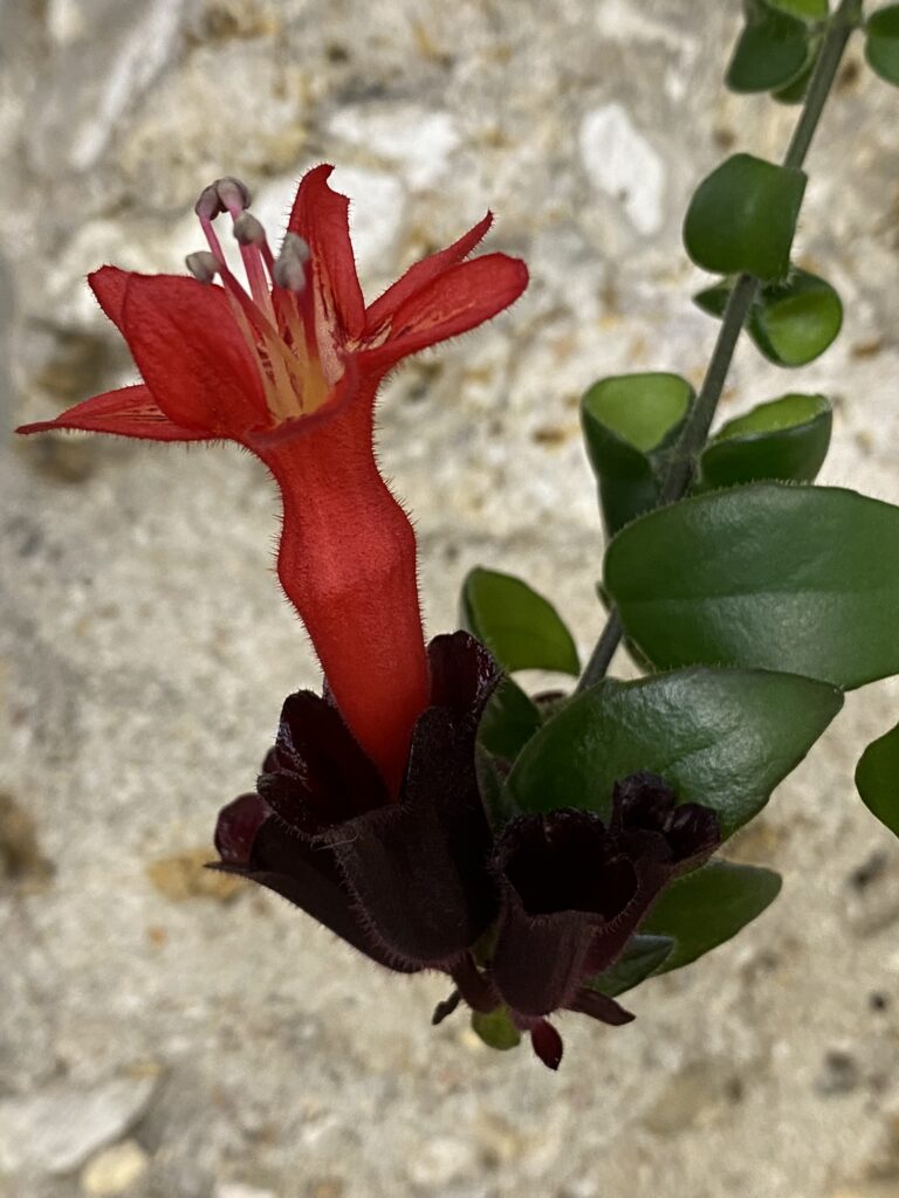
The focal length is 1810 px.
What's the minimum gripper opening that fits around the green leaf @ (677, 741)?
~13 millimetres.
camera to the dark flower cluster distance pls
~140 millimetres.
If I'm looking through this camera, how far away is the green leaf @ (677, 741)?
~141 millimetres.
